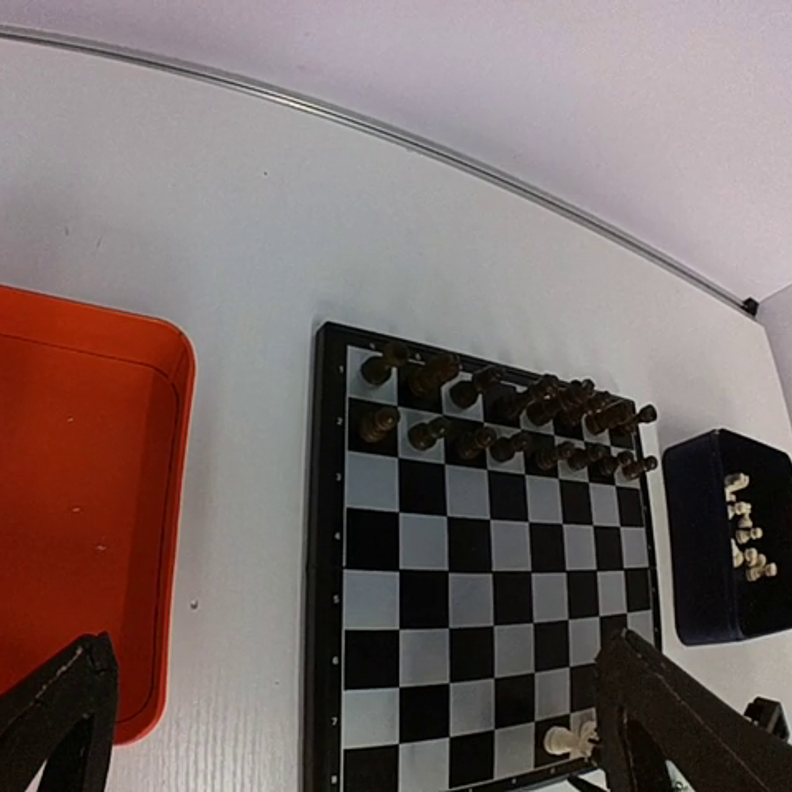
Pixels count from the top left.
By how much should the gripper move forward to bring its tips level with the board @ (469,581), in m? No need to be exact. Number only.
0.17

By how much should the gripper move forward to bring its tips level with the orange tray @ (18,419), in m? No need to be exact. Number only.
0.15

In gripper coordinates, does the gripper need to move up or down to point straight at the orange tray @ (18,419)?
down

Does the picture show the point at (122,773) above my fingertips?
no

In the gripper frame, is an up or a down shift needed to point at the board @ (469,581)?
down

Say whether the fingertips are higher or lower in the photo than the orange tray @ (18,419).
lower

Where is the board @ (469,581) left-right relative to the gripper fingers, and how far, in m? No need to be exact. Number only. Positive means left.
-0.06

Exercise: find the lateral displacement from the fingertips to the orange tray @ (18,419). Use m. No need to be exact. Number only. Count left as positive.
0.17

